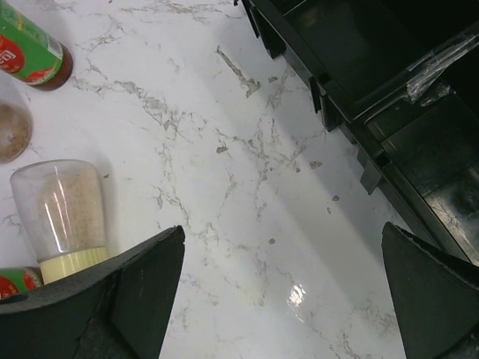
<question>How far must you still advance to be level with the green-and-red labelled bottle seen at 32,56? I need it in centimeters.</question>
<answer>around 20.9 cm</answer>
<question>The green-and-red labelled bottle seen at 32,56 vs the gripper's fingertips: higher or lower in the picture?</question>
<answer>higher</answer>
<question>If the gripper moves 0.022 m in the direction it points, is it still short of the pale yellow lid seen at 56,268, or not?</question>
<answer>yep</answer>
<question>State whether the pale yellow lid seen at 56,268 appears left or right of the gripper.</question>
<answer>left</answer>
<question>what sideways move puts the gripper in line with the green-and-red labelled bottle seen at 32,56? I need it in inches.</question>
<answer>left: 8.9 in</answer>
